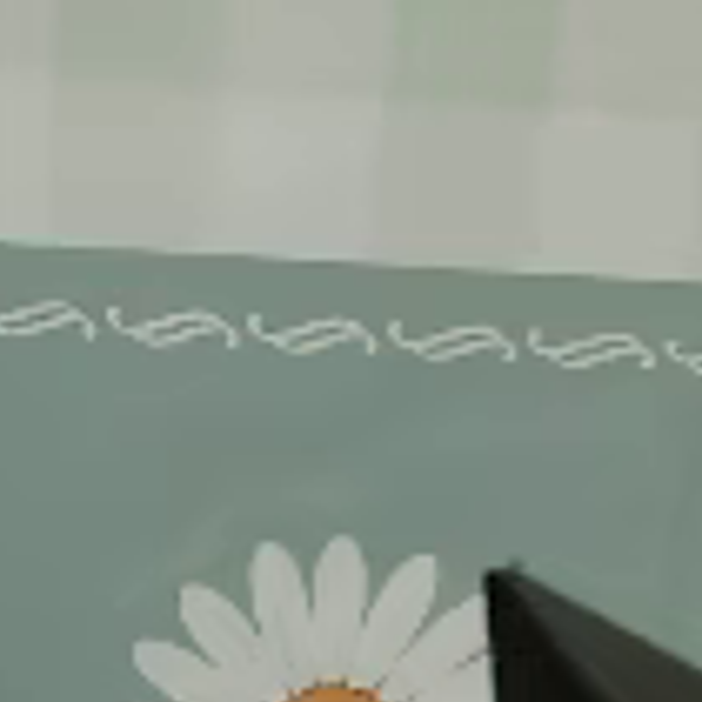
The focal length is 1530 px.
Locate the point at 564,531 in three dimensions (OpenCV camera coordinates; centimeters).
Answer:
(5.8, 5.0, 43.1)

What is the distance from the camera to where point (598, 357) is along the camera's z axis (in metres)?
0.419

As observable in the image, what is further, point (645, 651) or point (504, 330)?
point (504, 330)

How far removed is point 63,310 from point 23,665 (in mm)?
102

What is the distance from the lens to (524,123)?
398mm

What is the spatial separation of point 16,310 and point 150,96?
65 millimetres

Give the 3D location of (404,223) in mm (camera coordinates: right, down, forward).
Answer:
(14, -33, 401)

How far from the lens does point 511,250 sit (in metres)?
0.407

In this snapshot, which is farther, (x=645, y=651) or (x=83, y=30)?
(x=83, y=30)

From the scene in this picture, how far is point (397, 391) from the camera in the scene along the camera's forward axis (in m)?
0.413

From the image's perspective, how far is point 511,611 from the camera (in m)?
0.189

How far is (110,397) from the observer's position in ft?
1.315

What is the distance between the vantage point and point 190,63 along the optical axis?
0.380 m

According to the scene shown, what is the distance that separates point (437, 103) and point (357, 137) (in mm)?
22

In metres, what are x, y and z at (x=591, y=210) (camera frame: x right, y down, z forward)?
(0.062, -0.037, 0.407)

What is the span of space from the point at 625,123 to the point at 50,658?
0.210m

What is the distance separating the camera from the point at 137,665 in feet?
1.391

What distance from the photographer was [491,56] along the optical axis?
39.2cm

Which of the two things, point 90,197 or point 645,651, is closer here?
point 645,651

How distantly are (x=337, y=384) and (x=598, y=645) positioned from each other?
0.240 meters

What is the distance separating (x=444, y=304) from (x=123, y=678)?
0.448 ft
